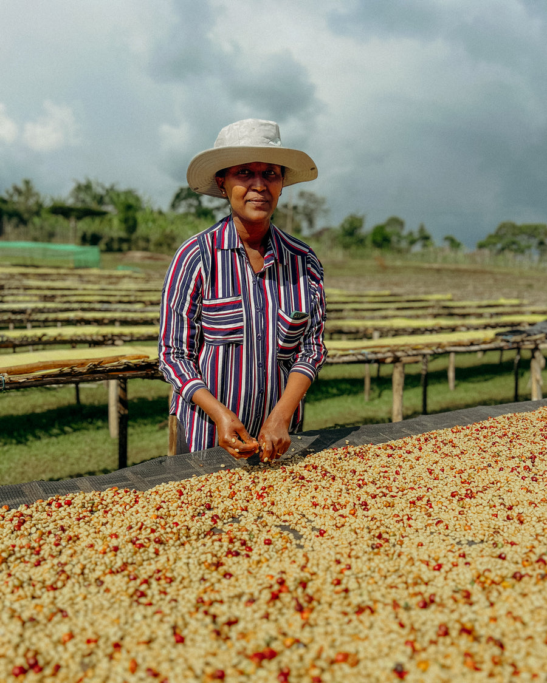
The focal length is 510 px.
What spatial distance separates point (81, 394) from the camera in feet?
21.0

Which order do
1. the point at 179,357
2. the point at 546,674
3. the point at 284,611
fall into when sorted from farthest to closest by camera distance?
the point at 179,357, the point at 284,611, the point at 546,674

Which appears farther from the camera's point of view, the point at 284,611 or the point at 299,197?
the point at 299,197

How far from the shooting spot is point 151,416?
5.54 meters

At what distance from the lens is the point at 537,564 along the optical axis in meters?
1.37

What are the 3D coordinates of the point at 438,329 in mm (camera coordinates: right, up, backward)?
(2404, 168, -7438)

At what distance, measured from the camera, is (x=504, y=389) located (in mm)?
7418

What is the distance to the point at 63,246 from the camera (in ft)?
99.1

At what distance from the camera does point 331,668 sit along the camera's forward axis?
1.05m

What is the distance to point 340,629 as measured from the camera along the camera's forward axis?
1.16m

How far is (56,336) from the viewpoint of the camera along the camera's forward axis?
5355 millimetres

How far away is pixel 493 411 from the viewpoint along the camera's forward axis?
9.40 feet

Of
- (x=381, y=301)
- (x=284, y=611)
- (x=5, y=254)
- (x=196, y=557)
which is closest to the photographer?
(x=284, y=611)

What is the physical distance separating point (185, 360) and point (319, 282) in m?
0.66

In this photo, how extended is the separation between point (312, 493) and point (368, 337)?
6.73 meters

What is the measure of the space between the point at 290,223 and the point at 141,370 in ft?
85.7

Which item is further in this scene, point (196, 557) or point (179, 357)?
point (179, 357)

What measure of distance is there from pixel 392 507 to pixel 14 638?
1.15 m

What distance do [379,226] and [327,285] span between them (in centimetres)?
3368

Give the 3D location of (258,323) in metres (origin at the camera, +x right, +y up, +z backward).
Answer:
(-0.06, 0.07, -2.00)

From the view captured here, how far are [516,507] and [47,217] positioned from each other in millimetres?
43140

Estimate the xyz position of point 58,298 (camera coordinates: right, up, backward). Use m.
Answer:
(-4.09, 0.82, -9.71)

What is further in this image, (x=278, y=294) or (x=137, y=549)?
(x=278, y=294)
